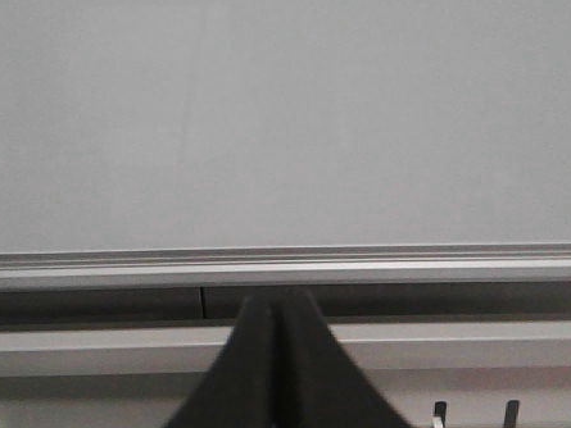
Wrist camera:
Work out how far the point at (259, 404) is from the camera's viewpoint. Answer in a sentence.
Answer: In camera coordinates, the point at (259, 404) has a depth of 78 millimeters.
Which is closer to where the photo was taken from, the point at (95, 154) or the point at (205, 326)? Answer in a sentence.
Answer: For the point at (95, 154) versus the point at (205, 326), closer to the camera is the point at (95, 154).
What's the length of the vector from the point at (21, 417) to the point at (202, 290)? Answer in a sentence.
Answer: Measured in 3D, the distance from the point at (21, 417) to the point at (202, 290) is 145 millimeters.
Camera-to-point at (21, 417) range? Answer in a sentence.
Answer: The camera is separated from the point at (21, 417) by 375 millimeters.
